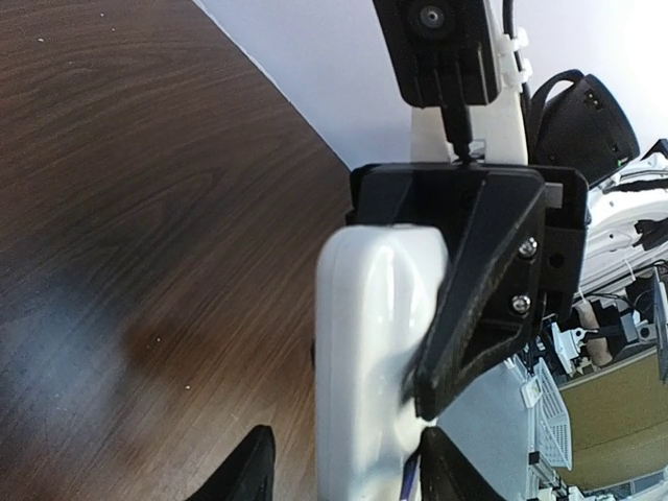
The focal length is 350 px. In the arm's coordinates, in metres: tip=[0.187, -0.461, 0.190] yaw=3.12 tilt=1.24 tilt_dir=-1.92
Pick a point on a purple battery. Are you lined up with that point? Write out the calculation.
Purple battery: pixel (410, 482)
Going straight down, the gripper lands at: (346, 443)
Error right in the picture ≈ 0.010 m
Error up in the picture ≈ -0.013 m
Picture right, in the arm's axes = (cos(yaw), sin(yaw)) = (cos(3.12), sin(3.12)) = (-1.000, 0.022)
Picture up, in the arm's axes = (-sin(yaw), cos(yaw)) = (-0.022, -1.000)
Move = error right × picture right + error up × picture up = 0.010 × (-1.000, 0.022) + (-0.013) × (-0.022, -1.000) = (-0.010, 0.013) m
Goal = tip + move = (0.187, -0.461) + (-0.010, 0.013) = (0.177, -0.448) m
Length of the move = √((-0.010)² + 0.013²) = 0.016 m
Lined up (within 0.02 m)? 0.016 < 0.02, so yes
